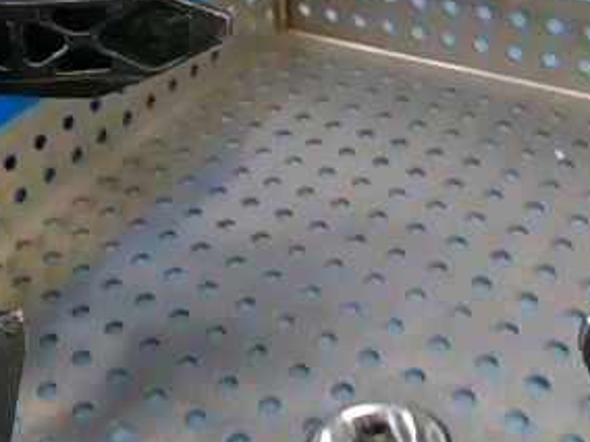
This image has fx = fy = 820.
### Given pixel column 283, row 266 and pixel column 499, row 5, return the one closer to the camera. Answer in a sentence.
Pixel column 283, row 266 is in front.

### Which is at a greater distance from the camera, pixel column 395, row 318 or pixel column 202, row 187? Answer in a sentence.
It would be pixel column 202, row 187.

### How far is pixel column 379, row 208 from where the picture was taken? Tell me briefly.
Roughly 29.9 cm from the viewpoint.

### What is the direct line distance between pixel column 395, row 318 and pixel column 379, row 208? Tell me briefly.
Around 5.6 cm, point to point.

